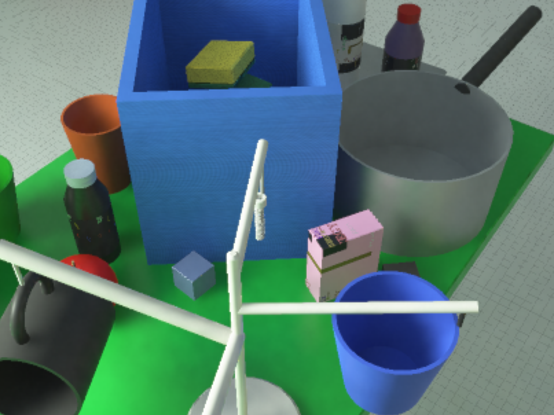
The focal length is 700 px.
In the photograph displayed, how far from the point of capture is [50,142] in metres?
1.964

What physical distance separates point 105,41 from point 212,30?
62.00 inches

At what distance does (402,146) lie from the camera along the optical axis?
35.58 inches

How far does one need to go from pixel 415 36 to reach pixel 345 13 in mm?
95

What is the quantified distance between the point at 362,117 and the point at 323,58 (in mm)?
211

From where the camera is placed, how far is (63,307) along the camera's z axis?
0.543 meters

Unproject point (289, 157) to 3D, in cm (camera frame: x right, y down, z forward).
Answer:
(1.2, -4.8, 66.7)

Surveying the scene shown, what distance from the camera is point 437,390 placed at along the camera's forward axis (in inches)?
55.43

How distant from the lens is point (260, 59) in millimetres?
922

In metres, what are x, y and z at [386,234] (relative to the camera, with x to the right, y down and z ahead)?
(0.120, 0.029, 0.756)

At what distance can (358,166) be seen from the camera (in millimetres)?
717

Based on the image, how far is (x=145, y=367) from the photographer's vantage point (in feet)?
2.205

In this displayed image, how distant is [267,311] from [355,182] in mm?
284

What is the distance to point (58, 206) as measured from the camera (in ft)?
2.718

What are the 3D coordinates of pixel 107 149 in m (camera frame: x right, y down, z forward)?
(-0.192, -0.066, 0.786)

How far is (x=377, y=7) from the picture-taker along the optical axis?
251.4 centimetres
